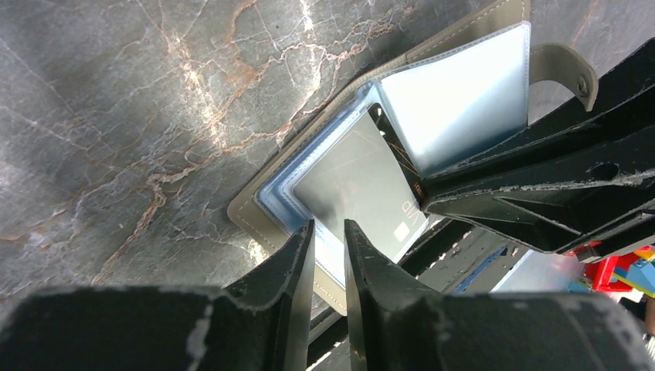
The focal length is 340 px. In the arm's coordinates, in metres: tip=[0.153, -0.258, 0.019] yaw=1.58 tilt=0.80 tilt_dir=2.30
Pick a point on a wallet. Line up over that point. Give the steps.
Wallet: pixel (558, 65)
Where the gripper would land: (323, 225)
Offset right in the picture: about 0.110 m
Offset up in the picture: about 0.067 m
Picture right, in the arm's axes = (cos(yaw), sin(yaw)) = (cos(1.58), sin(1.58)) = (-0.009, 1.000)
Picture up, in the arm's axes = (-sin(yaw), cos(yaw)) = (-1.000, -0.009)
Move = offset right * picture right + offset up * picture up = 0.110 * (-0.009, 1.000) + 0.067 * (-1.000, -0.009) = (-0.068, 0.109) m
New position = tip + move = (0.153, -0.258) + (-0.068, 0.109) = (0.085, -0.149) m
Length of the move = sqrt((-0.068)^2 + 0.109^2) = 0.128 m
Lined up before the move (within 0.02 m)? 0.128 >= 0.02, so no
